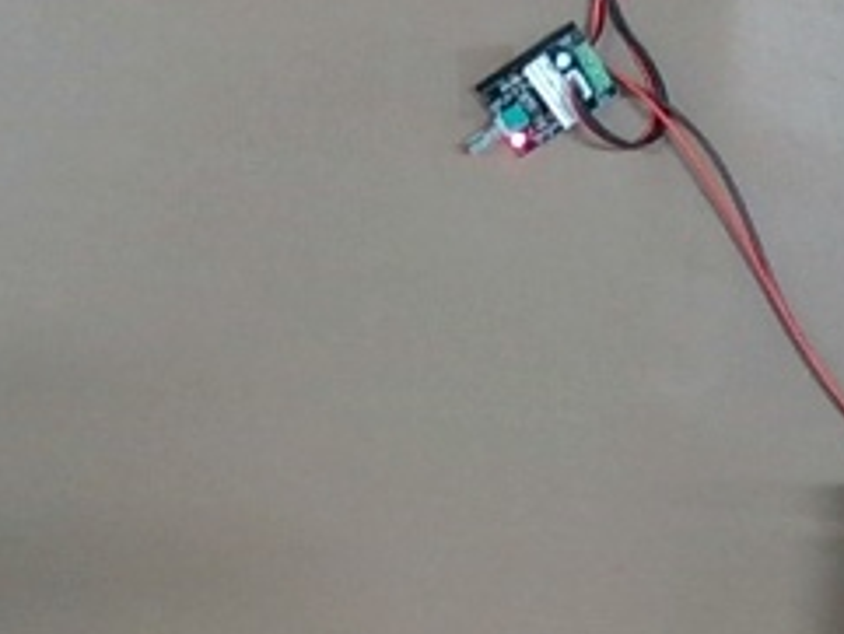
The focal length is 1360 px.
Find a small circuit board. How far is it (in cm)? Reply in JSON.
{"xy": [551, 85], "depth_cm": 55.5}
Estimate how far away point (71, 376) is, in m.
0.575
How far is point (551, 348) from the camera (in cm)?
57.7
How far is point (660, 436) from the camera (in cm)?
58.1
